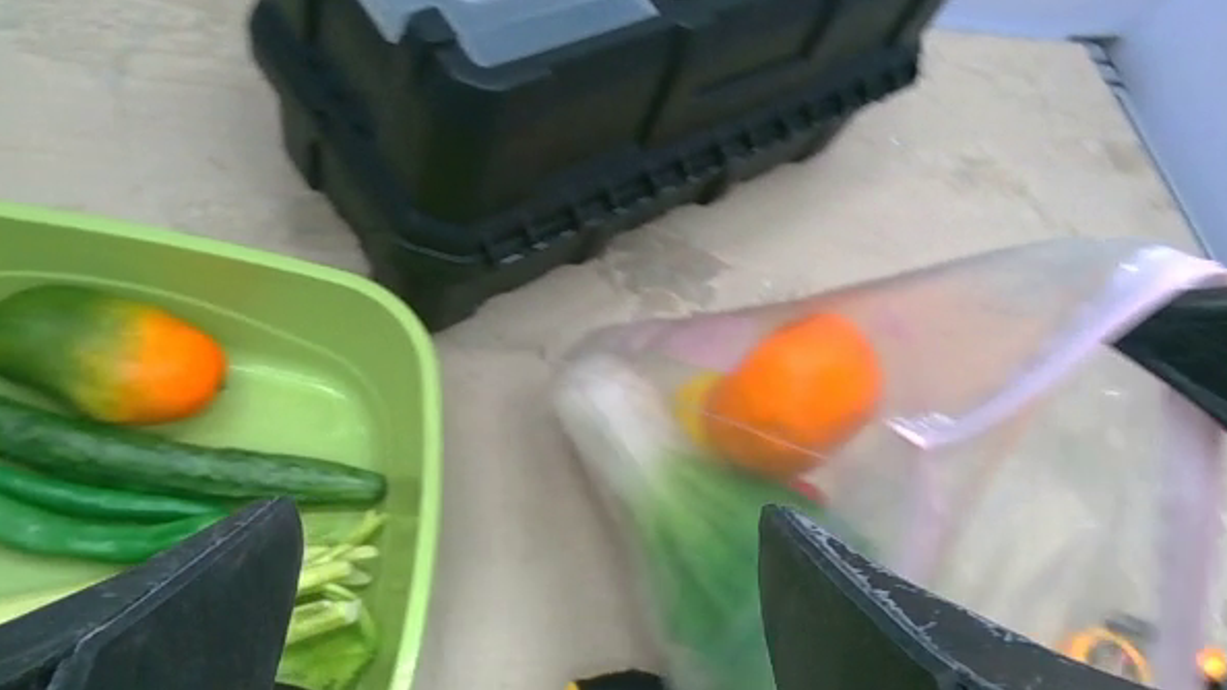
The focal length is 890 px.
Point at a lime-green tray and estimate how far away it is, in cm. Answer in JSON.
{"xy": [331, 389], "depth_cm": 51.0}
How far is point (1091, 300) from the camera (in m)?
0.23
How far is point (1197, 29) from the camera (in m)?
0.86
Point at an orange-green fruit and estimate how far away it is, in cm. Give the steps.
Pixel: (87, 346)
Endpoints: (72, 407), (123, 298)
Apparent size = √((123 − 72)² + (407 − 298)²) = 120 px
Actual size ≈ 5.9 cm
Depth = focal length × actual size ÷ apparent size = 890 × 5.9 ÷ 120 = 43.8 cm
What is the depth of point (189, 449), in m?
0.45
